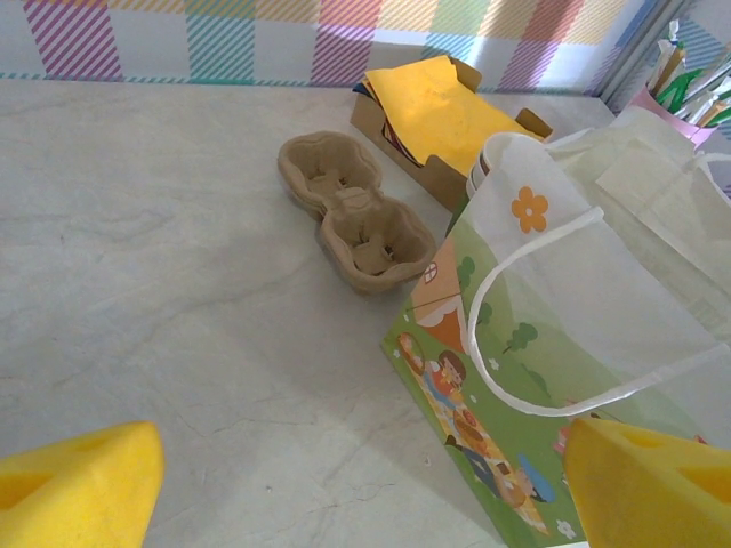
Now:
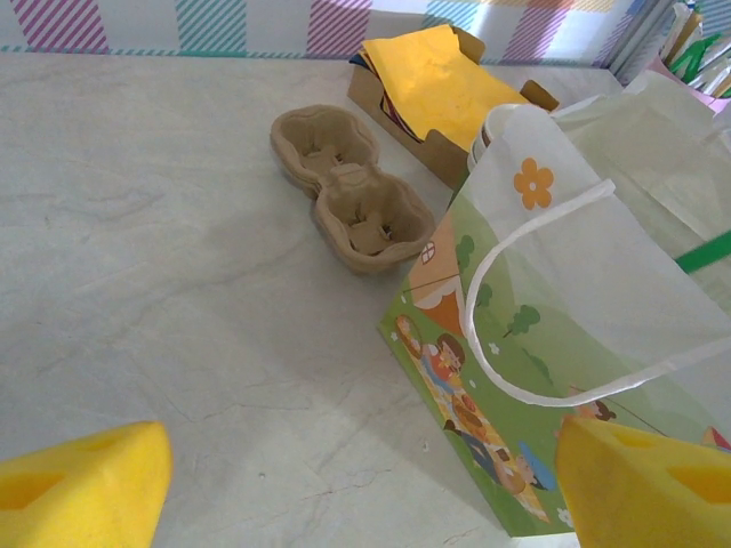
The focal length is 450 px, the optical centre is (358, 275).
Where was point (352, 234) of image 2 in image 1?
[356, 255]
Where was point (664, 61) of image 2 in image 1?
[651, 92]
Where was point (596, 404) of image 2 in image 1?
[590, 415]
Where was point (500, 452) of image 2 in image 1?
[501, 466]
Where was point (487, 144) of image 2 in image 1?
[486, 172]
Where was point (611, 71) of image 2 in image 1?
[602, 99]
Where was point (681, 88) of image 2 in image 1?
[665, 122]
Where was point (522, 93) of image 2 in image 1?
[517, 120]
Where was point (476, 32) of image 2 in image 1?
[473, 63]
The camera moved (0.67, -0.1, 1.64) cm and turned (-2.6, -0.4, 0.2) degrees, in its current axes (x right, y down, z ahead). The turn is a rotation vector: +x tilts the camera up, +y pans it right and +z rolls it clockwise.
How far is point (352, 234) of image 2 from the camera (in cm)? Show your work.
Same point in image 1: (356, 255)
Lens distortion: small
Without the rotation = (356, 255) rotated by (2.6, 0.4, -0.2) degrees = (359, 234)
Parallax in x = 359 - 352 = 7 px, too small to triangulate
Depth by eye ≈ 46.9 cm
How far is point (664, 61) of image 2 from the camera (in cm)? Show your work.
Same point in image 1: (651, 92)
Lens distortion: small
Without the rotation = (651, 92) rotated by (2.6, 0.4, -0.2) degrees = (661, 66)
Parallax in y = 66 - 61 = 5 px, too small to triangulate
Depth by eye ≈ 52.7 cm
